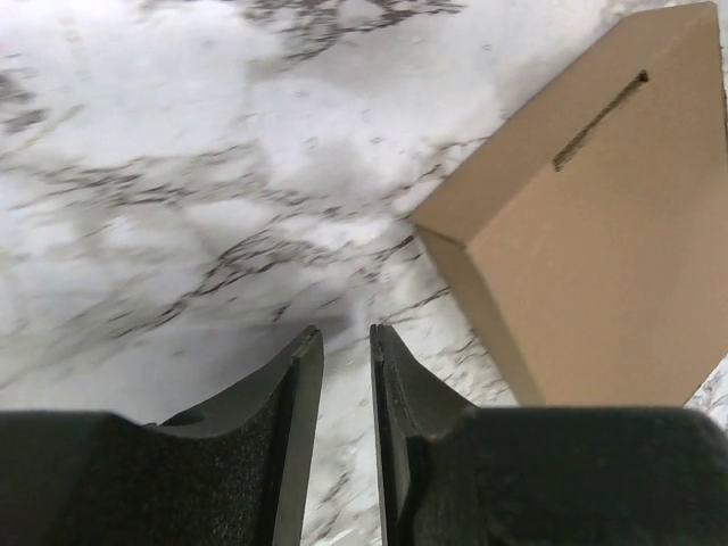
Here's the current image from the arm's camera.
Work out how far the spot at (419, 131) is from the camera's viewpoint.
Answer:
5.9 inches.
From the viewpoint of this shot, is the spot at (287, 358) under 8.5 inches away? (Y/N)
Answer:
Y
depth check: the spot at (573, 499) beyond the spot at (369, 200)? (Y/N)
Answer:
N
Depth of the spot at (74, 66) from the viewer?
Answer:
Close to 3.9 inches.
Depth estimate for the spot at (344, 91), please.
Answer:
5.2 inches or so.
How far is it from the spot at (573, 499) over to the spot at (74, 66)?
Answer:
I'd say 4.9 inches.
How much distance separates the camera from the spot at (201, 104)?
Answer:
The spot at (201, 104) sits about 4.5 inches away.
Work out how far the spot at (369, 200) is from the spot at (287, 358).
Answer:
The distance is about 2.5 inches.
